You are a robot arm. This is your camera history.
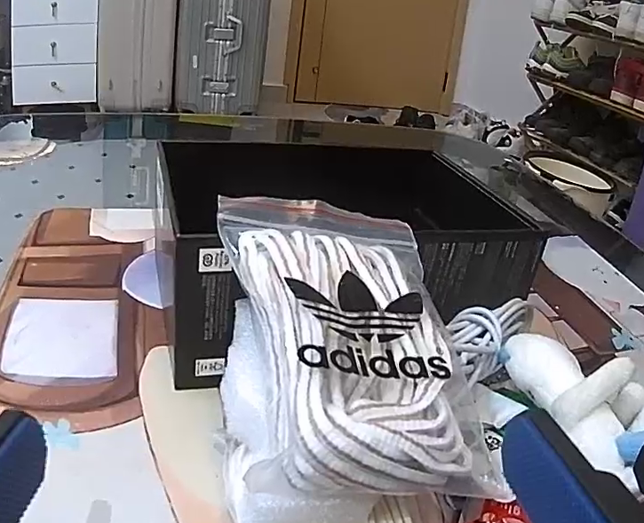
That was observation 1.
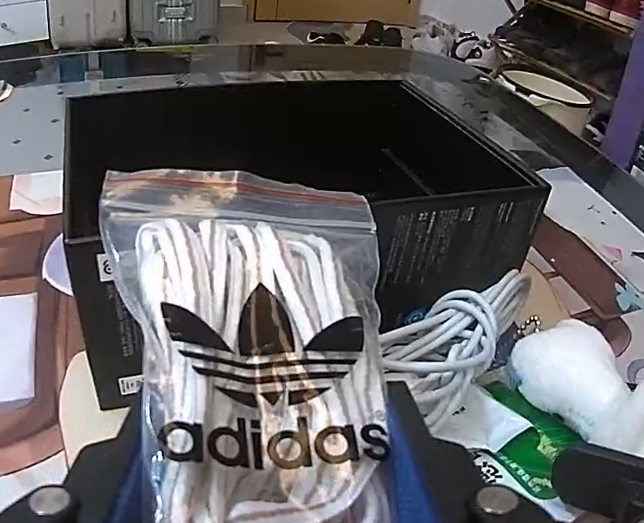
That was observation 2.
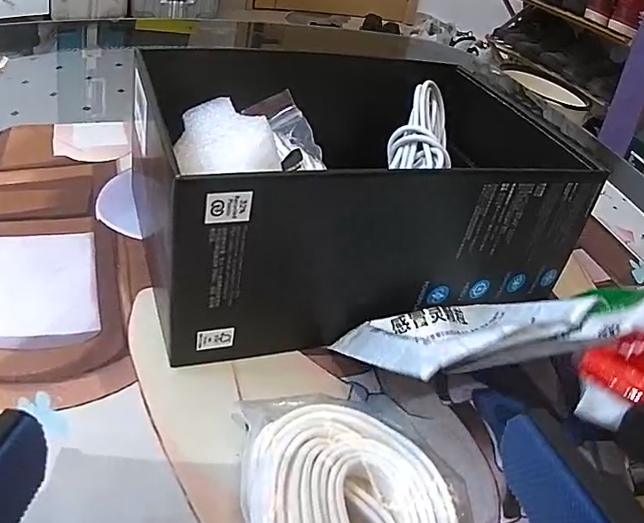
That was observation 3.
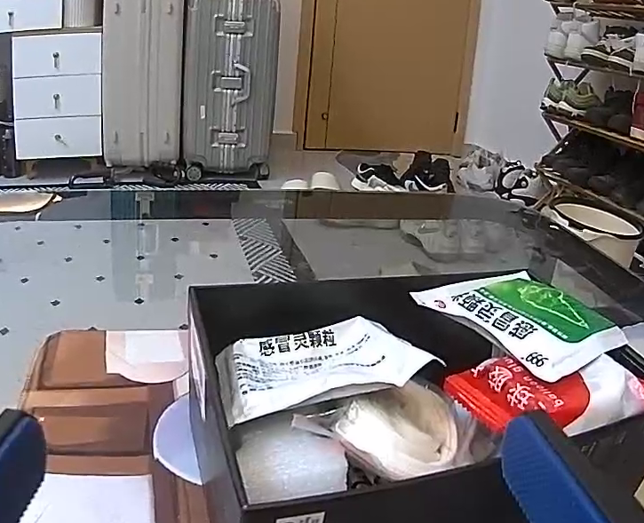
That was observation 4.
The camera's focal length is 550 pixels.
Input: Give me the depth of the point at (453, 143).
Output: 9.3 ft
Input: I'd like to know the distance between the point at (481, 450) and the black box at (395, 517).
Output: 0.2 ft
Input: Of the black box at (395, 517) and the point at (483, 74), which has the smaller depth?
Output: the black box at (395, 517)
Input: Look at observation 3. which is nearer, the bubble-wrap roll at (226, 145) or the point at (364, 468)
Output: the point at (364, 468)
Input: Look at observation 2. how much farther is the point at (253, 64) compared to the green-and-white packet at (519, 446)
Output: 1.2 ft
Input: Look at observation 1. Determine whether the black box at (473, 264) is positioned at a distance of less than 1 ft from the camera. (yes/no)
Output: yes
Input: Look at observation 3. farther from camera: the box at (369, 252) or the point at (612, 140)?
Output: the point at (612, 140)
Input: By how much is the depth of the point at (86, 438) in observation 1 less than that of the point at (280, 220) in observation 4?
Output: 1.2 ft
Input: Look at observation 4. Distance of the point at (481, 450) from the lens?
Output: 0.6 ft
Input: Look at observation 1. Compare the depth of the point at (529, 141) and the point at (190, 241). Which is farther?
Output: the point at (529, 141)
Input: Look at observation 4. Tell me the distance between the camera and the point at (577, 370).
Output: 0.6 ft
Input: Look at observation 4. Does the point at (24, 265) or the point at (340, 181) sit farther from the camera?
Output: the point at (340, 181)
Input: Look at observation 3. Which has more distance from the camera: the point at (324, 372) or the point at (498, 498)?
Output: the point at (324, 372)
